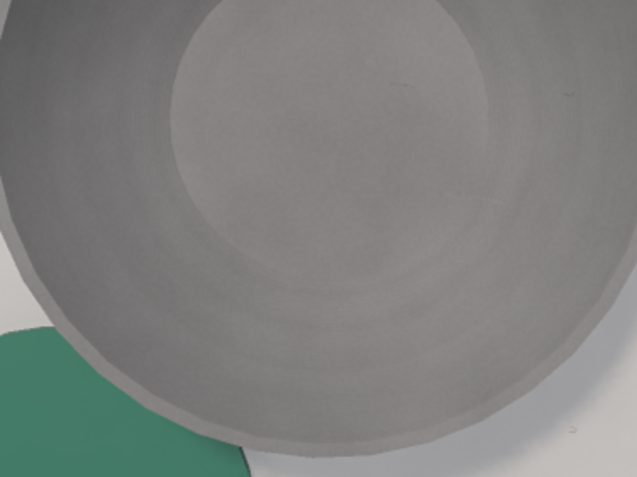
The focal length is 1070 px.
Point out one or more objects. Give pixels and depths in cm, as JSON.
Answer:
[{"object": "bowl", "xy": [324, 132], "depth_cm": 24.5}]

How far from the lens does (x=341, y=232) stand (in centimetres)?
24.8

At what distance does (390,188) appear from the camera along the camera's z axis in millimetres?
246

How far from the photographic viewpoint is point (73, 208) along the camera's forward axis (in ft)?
0.748

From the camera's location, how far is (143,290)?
0.233 metres

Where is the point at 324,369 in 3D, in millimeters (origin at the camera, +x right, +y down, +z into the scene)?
(1, 29, 234)

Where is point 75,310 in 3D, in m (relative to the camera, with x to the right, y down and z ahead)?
(-0.049, 0.014, 0.218)

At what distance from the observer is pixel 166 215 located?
0.243 m

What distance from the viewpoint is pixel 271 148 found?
0.246m

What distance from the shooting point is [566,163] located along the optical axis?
23.0cm

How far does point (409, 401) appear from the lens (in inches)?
8.81
